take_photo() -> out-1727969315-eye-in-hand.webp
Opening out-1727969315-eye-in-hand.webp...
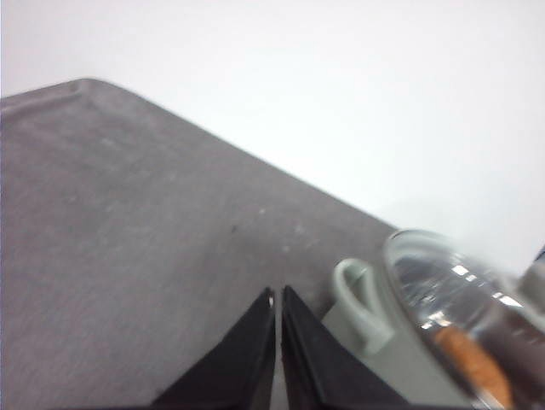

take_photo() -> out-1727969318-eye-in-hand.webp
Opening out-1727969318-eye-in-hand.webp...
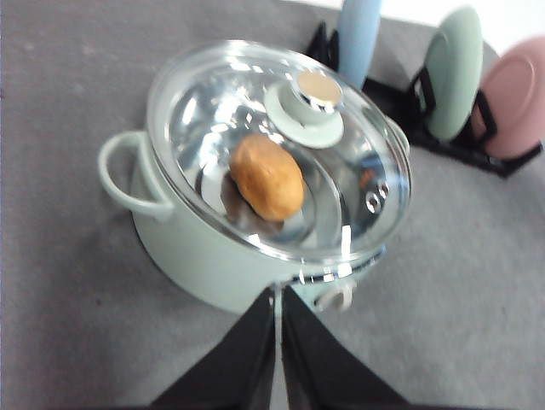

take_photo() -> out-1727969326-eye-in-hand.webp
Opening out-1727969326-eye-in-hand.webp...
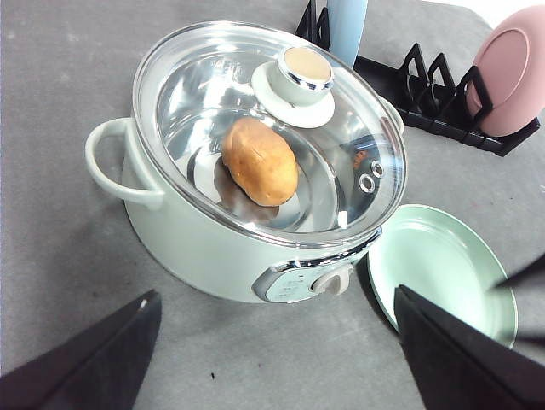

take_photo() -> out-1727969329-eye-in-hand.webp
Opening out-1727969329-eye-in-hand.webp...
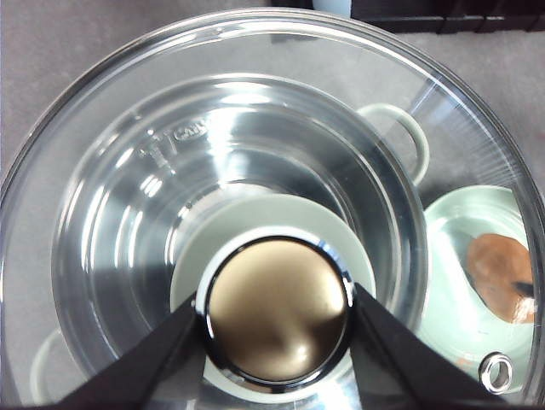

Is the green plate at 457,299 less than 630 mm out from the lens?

Yes

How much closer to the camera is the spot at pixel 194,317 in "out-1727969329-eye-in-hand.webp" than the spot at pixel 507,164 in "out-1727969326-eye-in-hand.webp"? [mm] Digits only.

587

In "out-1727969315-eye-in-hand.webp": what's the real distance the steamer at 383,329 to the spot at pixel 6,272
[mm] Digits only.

292

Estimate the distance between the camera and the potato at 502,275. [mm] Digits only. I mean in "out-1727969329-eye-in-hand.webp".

387

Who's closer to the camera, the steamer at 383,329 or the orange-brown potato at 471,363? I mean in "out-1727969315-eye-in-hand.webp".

steamer

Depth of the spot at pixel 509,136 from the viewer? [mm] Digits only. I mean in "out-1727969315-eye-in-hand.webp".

735

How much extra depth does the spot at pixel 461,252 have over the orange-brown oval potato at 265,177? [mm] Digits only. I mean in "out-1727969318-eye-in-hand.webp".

192

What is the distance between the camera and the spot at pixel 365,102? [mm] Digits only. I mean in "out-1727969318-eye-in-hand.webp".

409

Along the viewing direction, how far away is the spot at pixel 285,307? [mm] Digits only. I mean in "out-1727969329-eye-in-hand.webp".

107

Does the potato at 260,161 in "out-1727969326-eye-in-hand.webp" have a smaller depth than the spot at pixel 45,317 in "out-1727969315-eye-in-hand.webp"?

No

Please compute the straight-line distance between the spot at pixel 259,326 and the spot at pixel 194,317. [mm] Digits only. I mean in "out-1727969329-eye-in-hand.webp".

18

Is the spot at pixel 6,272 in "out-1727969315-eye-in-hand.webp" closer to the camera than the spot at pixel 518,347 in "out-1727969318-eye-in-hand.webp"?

Yes

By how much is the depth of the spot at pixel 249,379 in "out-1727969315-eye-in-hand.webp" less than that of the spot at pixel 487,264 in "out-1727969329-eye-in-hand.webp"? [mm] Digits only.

321

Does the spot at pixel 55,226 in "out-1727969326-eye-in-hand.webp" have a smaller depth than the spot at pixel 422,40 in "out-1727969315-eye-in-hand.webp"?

Yes

